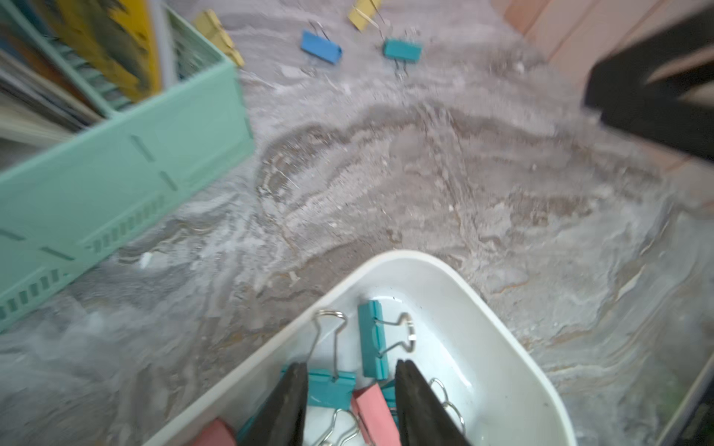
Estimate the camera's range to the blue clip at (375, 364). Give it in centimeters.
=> 17.4 centimeters
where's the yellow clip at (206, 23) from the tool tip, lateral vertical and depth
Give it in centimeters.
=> Left by 14.6 centimeters, then up by 14.7 centimeters, then forward by 25.2 centimeters
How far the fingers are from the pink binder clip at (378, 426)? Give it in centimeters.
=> 9.6 centimeters
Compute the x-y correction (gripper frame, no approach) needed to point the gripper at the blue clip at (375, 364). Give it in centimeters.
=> Right by 1.7 centimeters, then down by 7.0 centimeters
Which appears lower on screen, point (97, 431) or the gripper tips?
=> Point (97, 431)
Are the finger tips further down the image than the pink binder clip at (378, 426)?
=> No
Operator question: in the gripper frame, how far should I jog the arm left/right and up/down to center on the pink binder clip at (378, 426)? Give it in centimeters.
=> Right by 1.8 centimeters, then down by 9.1 centimeters
